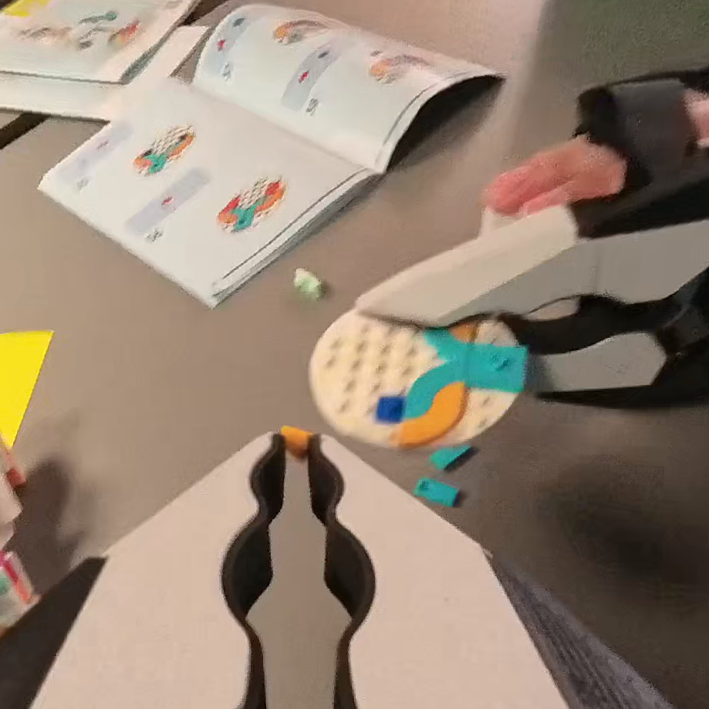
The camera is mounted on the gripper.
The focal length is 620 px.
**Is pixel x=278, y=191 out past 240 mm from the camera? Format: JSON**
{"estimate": true}

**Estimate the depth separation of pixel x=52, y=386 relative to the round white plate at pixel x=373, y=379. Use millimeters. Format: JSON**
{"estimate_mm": 106}

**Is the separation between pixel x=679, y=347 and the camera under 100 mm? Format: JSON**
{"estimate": false}

